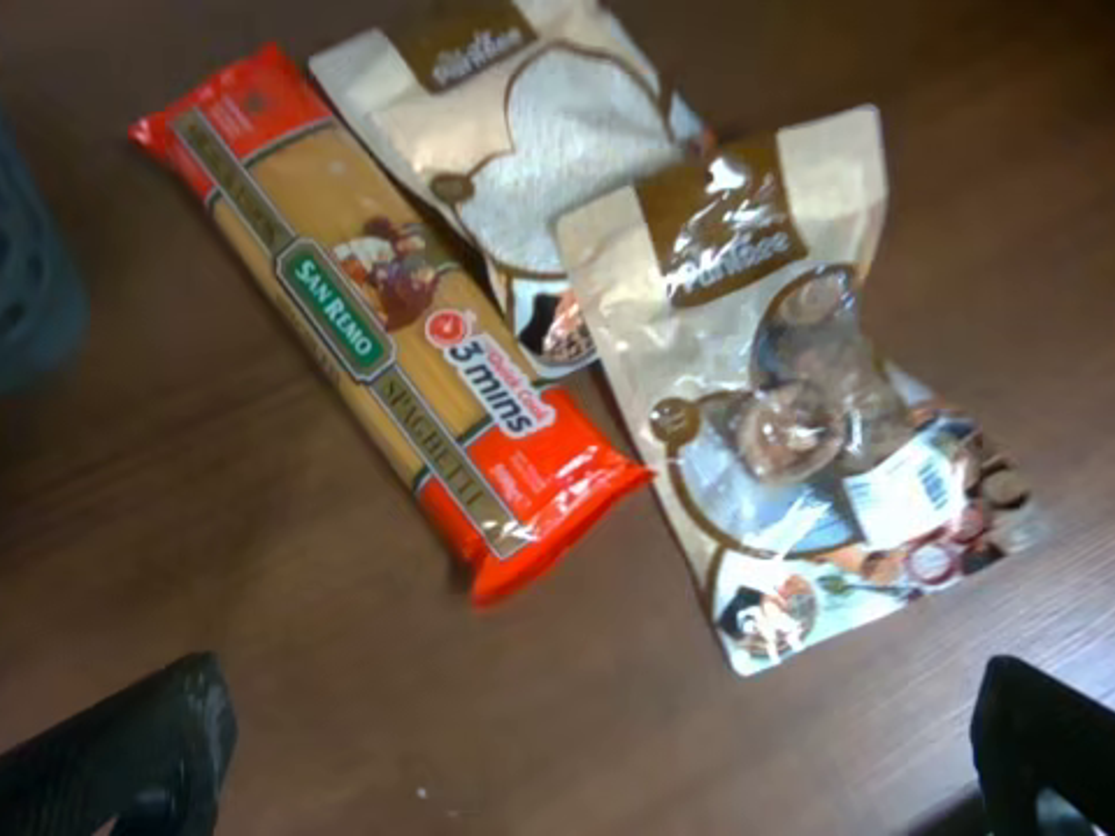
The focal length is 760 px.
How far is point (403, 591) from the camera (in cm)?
35.4
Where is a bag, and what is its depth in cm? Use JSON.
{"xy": [839, 495], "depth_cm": 35.1}
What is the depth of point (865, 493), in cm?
34.0
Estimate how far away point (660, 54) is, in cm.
42.6
